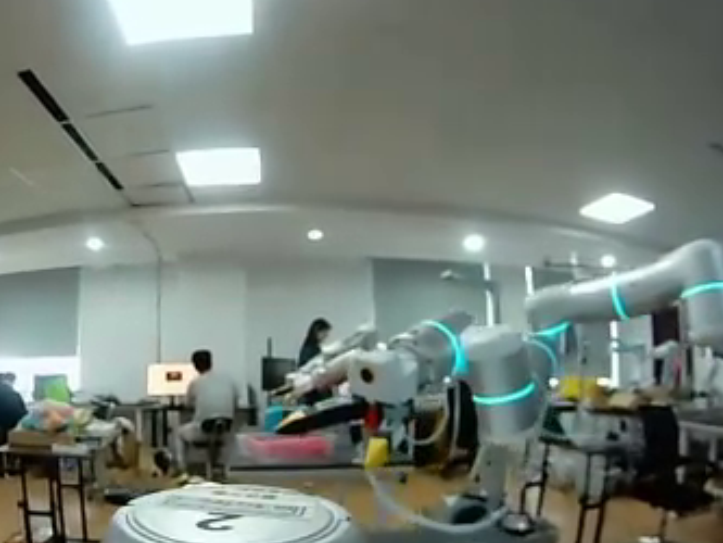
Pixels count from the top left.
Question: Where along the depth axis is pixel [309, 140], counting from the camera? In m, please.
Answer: ~3.148 m

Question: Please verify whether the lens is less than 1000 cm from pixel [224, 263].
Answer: Yes

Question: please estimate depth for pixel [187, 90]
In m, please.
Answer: ~2.347 m

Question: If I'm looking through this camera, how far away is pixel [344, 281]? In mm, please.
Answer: ~5208 mm

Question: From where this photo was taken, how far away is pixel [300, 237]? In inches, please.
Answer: ~192.3 in

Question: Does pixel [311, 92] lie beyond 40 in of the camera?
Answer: Yes

